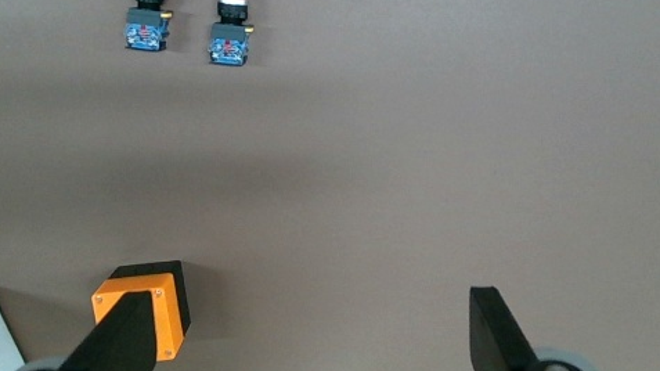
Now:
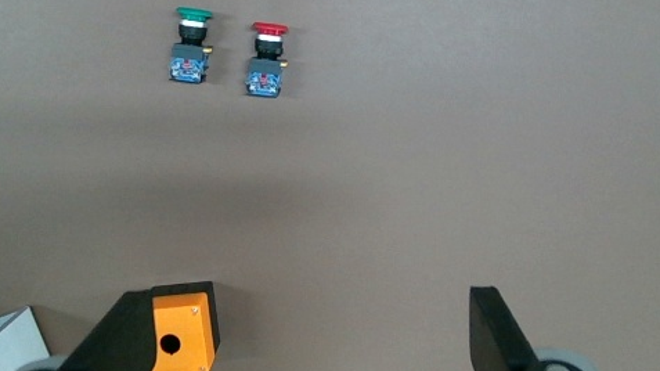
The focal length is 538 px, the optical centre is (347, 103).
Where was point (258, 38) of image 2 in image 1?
[220, 1]
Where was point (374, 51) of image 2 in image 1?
[348, 15]
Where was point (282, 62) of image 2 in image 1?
[248, 28]
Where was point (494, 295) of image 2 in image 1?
on the gripper
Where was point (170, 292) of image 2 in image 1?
[136, 273]
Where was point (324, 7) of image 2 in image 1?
out of view
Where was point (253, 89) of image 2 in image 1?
[217, 57]
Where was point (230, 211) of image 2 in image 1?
[196, 187]
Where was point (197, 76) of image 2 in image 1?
[155, 44]
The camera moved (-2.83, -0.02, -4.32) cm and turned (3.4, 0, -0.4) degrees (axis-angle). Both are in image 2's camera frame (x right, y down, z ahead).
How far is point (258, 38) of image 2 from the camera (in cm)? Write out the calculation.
Same point in image 1: (220, 1)
Lens distortion: small
Without the rotation = (220, 1) rotated by (-3.4, 0, 0.4) degrees = (222, 33)
Disparity in x = 222 - 258 = -36 px
Pixels from centre = 222 - 347 = -125 px
Depth = (focal length * move right - pixels from centre * move ahead) / disparity = (538 * (-2.83) - (-125) * (-4.32)) / (-36) = (-1522.54 - 540) / (-36) = -2062.54 / (-36) = 57.3 cm
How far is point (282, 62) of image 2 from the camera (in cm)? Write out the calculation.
Same point in image 1: (248, 28)
Lens distortion: small
Without the rotation = (248, 28) rotated by (-3.4, 0, 0.4) degrees = (249, 60)
Disparity in x = 249 - 282 = -33 px
Pixels from centre = 249 - 347 = -98 px
Depth = (focal length * move right - pixels from centre * move ahead) / disparity = (538 * (-2.83) - (-98) * (-4.32)) / (-33) = (-1522.54 - 423.36) / (-33) = -1945.9 / (-33) = 59.0 cm
